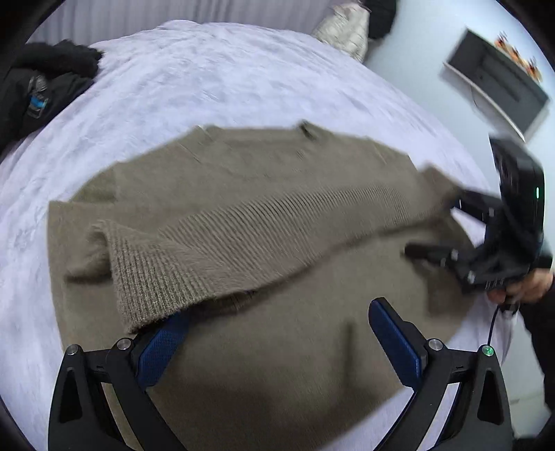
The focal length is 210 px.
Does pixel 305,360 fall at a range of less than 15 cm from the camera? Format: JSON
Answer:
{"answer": true}
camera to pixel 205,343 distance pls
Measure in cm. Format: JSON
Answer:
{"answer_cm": 10.8}
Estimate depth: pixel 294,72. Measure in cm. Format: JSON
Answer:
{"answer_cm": 37.3}
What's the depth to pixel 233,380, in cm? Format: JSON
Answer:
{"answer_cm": 10.1}
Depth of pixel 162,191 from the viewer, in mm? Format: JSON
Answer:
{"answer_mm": 154}
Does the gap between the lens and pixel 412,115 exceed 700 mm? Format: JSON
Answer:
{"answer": false}
